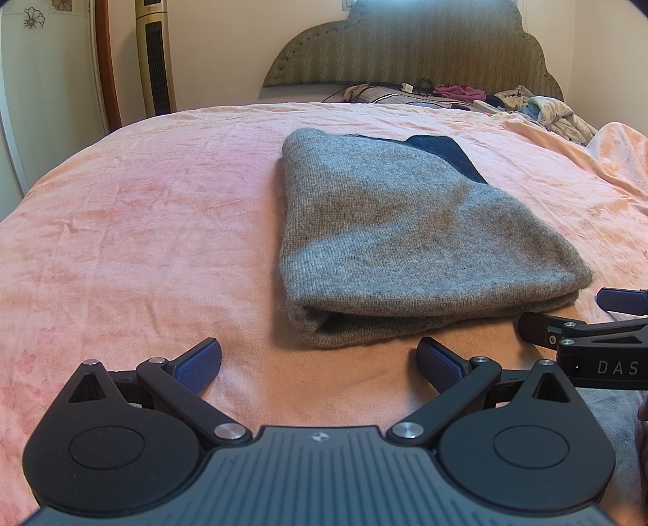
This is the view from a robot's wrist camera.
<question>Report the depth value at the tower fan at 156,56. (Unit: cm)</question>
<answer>Roughly 79.1 centimetres.</answer>
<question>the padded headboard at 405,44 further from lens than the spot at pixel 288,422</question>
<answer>Yes.</answer>
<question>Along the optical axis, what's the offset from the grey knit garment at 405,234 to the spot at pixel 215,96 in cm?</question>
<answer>Roughly 95.9 centimetres.</answer>
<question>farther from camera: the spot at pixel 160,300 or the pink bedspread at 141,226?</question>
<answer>The pink bedspread at 141,226.</answer>
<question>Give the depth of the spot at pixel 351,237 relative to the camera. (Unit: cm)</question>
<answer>Roughly 17.1 centimetres.</answer>
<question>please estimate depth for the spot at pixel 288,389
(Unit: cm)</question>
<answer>Roughly 12.3 centimetres.</answer>
